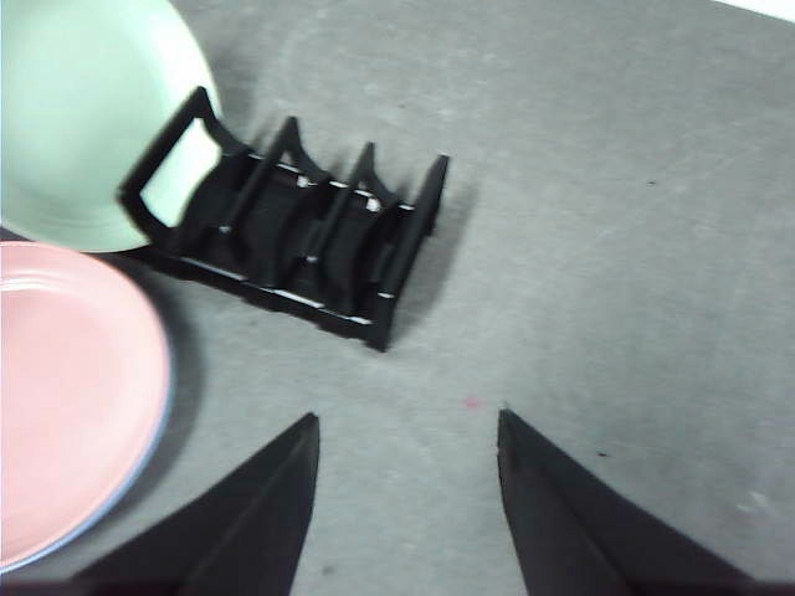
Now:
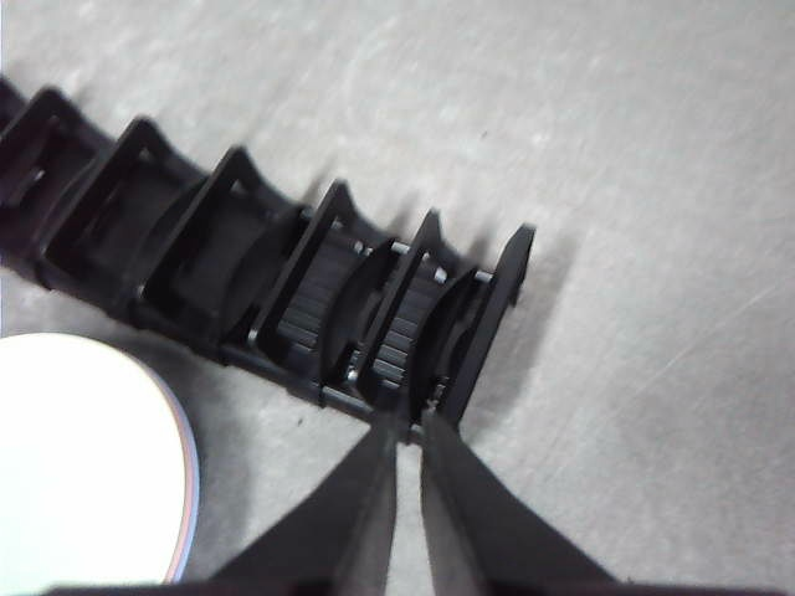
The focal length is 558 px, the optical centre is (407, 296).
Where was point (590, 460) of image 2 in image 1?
[491, 344]
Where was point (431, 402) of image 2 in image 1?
[367, 301]
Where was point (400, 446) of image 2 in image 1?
[341, 340]
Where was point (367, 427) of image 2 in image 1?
[312, 326]
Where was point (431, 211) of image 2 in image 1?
[367, 144]
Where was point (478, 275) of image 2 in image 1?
[402, 207]
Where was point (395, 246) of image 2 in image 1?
[333, 183]
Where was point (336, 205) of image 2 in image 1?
[287, 136]
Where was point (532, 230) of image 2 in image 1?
[446, 160]
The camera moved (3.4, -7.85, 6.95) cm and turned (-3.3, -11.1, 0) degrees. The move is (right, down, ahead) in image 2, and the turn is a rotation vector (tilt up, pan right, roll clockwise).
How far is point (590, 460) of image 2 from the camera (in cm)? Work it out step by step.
Same point in image 1: (491, 344)
Lens distortion: small
Corrected for the turn = (491, 344) rotated by (3.3, 11.1, 0) degrees = (606, 313)
Parallax in y = 313 - 460 = -147 px
Pixels from centre = 313 - 296 = 17 px
Depth = (focal length * move down - pixels from centre * move ahead) / parallax = (558 * (-7.85) - 17 * 6.95) / (-147) = (-4380.3 - 118.15) / (-147) = -4498.45 / (-147) = 30.6 cm
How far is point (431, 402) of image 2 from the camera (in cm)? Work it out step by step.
Same point in image 1: (367, 301)
Lens distortion: small
Corrected for the turn = (367, 301) rotated by (3.3, 11.1, 0) degrees = (476, 269)
Parallax in y = 269 - 402 = -133 px
Pixels from centre = 269 - 296 = -27 px
Depth = (focal length * move down - pixels from centre * move ahead) / parallax = (558 * (-7.85) - (-27) * 6.95) / (-133) = (-4380.3 - (-187.65)) / (-133) = -4192.65 / (-133) = 31.5 cm
